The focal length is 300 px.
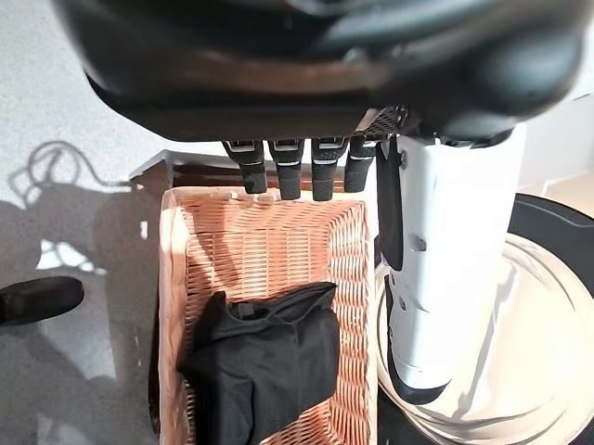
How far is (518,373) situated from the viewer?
318 mm

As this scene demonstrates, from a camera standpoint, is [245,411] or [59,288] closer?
[245,411]

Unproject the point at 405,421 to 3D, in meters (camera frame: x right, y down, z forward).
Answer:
(0.128, 0.262, 0.387)

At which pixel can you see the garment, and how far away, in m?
(264, 372), 0.298 m

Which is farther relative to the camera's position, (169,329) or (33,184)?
(33,184)

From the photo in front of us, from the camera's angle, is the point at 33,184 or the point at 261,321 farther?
the point at 33,184

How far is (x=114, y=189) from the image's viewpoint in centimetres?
58.5

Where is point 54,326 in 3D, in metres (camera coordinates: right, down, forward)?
(-0.428, 0.185, 0.510)

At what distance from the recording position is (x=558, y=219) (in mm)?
360

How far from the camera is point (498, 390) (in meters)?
0.324

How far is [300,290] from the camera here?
14.59 inches

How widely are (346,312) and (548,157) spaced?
0.854 metres

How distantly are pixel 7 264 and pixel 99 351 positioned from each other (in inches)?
8.20

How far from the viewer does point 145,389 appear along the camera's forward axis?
0.568 m

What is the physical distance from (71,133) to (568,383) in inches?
31.79

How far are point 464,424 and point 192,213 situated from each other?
1.212ft

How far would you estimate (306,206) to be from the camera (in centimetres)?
34.8

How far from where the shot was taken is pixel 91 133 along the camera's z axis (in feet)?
1.895
